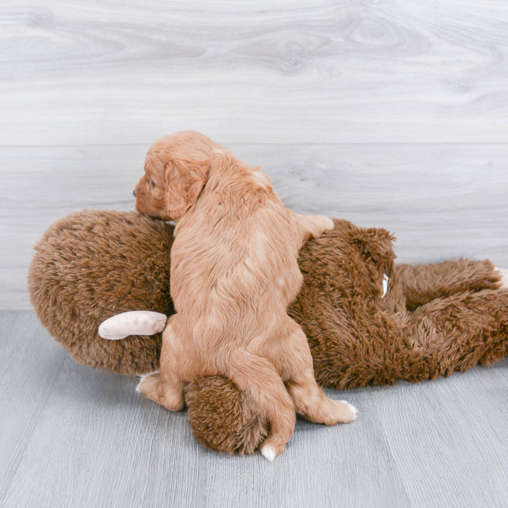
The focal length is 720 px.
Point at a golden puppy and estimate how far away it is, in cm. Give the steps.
Pixel: (233, 285)
Edge pixels: (186, 131), (281, 452)
Span in the image = √((281 - 186)² + (452 - 131)²) = 335 px
Real span ≈ 31.3 cm
Depth = focal length · real span / span in the image = 720 · 31.3 / 335 = 67.3 cm
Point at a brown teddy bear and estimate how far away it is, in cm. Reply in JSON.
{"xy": [327, 308], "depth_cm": 74.3}
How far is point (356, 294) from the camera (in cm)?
75.1
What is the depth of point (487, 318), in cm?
76.3
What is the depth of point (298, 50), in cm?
80.4
